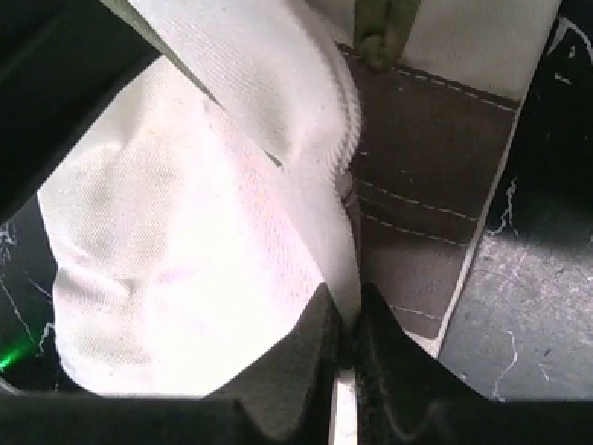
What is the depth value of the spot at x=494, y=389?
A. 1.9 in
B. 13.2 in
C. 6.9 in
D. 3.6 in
C
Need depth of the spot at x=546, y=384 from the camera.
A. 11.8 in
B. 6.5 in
B
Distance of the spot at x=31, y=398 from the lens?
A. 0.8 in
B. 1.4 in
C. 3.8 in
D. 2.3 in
B
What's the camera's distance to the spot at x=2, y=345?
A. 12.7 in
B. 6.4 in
A
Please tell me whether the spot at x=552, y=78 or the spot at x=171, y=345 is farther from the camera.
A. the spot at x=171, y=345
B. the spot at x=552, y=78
A
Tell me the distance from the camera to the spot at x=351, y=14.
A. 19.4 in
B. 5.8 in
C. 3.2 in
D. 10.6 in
B
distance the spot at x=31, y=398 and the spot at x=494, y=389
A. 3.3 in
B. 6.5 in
B
